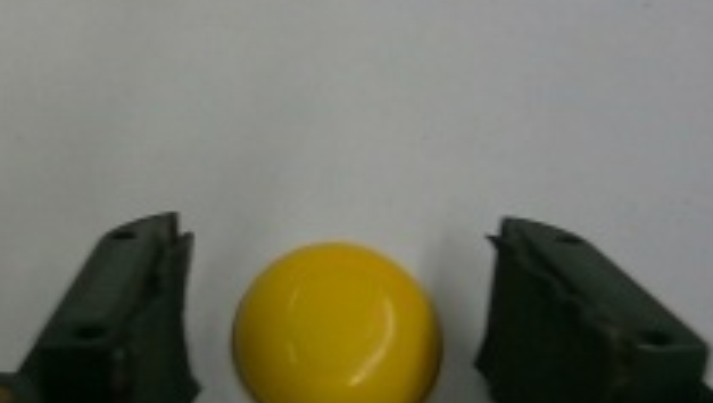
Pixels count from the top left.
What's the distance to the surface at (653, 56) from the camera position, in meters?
approx. 0.143 m
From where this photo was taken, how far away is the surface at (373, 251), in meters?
approx. 0.113 m
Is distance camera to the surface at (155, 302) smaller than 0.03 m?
nope
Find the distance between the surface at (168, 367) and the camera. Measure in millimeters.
approx. 83 mm
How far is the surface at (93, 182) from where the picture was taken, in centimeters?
approx. 11.7 cm
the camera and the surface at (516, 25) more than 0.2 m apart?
nope
